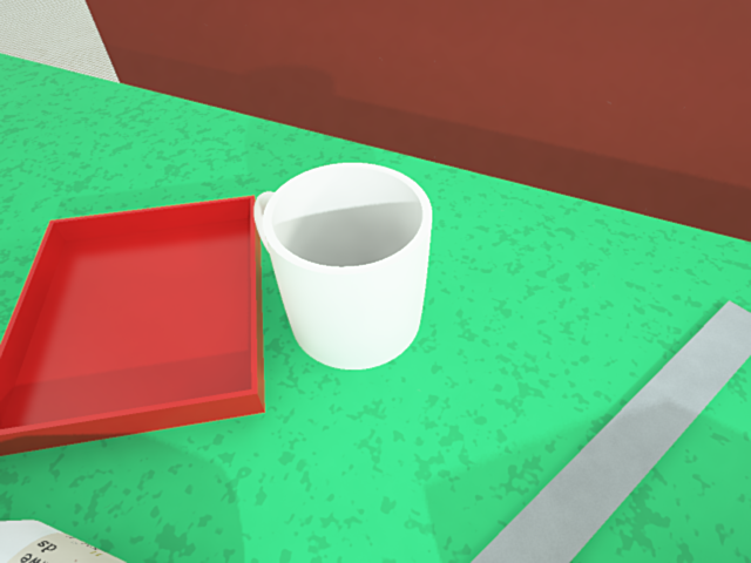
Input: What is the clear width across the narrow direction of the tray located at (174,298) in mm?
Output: Approximately 142 mm
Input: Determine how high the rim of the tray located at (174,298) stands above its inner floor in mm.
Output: Approximately 19 mm
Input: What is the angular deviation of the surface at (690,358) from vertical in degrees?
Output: Approximately 90 deg
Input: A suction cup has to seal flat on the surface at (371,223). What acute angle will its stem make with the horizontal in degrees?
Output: Approximately 1 deg
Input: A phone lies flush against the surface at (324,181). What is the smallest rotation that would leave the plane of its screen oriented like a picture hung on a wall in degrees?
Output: Approximately 0 deg
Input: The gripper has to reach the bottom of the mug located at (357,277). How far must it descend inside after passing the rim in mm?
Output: Approximately 81 mm
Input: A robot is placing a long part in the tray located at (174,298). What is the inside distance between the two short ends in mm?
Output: Approximately 165 mm
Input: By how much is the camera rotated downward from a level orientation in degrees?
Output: Approximately 48 deg
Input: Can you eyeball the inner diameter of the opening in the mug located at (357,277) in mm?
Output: Approximately 80 mm
